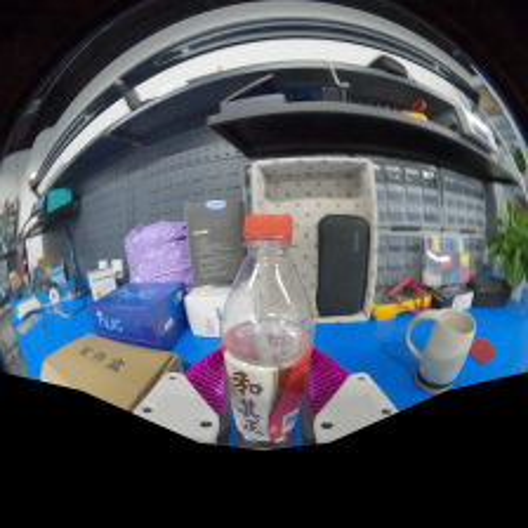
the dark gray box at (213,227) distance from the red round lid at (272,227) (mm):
372
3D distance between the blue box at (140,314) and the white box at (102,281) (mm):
537
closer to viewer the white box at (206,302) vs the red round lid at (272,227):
red round lid
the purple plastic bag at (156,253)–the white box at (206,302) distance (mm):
206
